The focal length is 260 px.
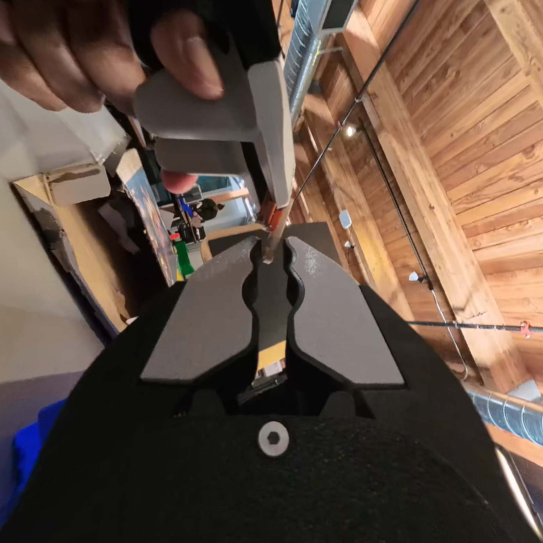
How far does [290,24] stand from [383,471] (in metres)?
5.605

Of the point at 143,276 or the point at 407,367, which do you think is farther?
the point at 143,276

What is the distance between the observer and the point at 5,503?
0.551 feet

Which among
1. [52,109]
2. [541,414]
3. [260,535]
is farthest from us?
[541,414]

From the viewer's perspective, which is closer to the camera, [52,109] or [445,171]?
[52,109]

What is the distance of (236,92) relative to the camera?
0.329ft

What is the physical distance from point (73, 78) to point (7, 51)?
0.83 inches

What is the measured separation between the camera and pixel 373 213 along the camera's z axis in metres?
3.837

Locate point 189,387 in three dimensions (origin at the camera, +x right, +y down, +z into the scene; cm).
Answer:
(-2.0, 2.7, 6.4)

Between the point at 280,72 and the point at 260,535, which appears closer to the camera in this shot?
the point at 260,535

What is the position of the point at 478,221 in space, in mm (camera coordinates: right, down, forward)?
(1955, -487, 2424)

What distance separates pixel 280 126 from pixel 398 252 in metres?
3.947

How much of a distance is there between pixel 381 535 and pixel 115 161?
31.9 centimetres

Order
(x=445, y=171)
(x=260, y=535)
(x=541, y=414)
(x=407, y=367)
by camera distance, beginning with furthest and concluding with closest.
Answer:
(x=445, y=171)
(x=541, y=414)
(x=407, y=367)
(x=260, y=535)

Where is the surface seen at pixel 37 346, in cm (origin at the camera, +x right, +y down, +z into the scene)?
(-19.8, 6.2, 22.7)

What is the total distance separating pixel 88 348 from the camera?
30.4 cm

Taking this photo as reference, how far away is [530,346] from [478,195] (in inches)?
57.23

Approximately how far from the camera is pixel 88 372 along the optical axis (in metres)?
0.067

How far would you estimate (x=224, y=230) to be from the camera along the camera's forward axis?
2.136ft

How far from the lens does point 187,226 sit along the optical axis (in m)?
4.842

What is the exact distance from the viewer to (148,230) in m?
0.408

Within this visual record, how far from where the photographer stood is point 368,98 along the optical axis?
267.5cm

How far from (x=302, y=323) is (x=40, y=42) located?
146mm
